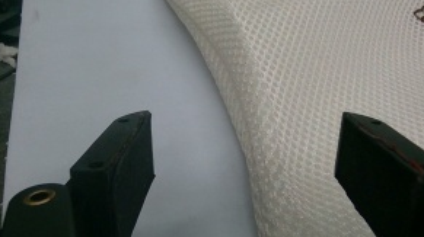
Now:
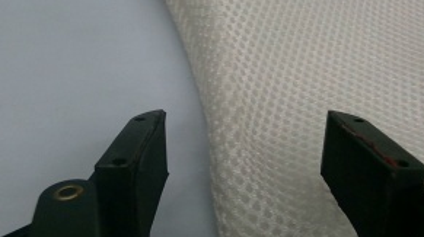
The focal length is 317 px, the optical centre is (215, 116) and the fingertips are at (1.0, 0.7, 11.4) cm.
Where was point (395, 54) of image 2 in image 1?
[407, 101]
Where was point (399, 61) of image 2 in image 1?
[412, 108]
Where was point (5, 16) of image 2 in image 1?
[52, 60]
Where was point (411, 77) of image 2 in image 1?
out of view
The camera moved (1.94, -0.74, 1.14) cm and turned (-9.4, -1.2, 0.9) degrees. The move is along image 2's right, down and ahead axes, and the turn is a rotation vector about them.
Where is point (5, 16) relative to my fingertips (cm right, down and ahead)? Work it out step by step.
Match in image 1: (52, 60)
Lens distortion: small
With the camera's turn undone = (52, 60) rotated by (9.4, 1.2, -0.9) degrees = (52, 8)
Shift in x = 52 - 5 = 47 px
Pixels from centre = 52 - 215 = -163 px
Depth = (focal length × move right - pixels from centre × move ahead) / shift = (317 × 1.94 - (-163) × 1.14) / 47 = (614.98 - (-185.82)) / 47 = 800.8 / 47 = 17.0 cm
Right of the camera = (x - centre x) × depth / focal length = (5 - 215) × 17.0 / 317 = -11.3 cm
Down from the camera = (y - centre y) × depth / focal length = (16 - 116) × 17.0 / 317 = -5.4 cm
From the fingertips = (right, down, depth) - fingertips = (-11.3, -5.4, 17.0) - (1.0, 0.7, 11.4) = (-12.3, -6.1, 5.6) cm
Between the fingers? no
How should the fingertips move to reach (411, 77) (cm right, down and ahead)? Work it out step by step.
Match in image 1: out of view, so can't triangulate
Depth ≈ 16.5 cm
Right of the camera = (x - centre x) × depth / focal length = (411 - 215) × 16.5 / 317 = 10.2 cm
Down from the camera = (y - centre y) × depth / focal length = (77 - 116) × 16.5 / 317 = -2.0 cm
From the fingertips = (right, down, depth) - fingertips = (10.2, -2.0, 16.5) - (1.0, 0.7, 11.4) = (9.2, -2.7, 5.1) cm
Between the fingers? no
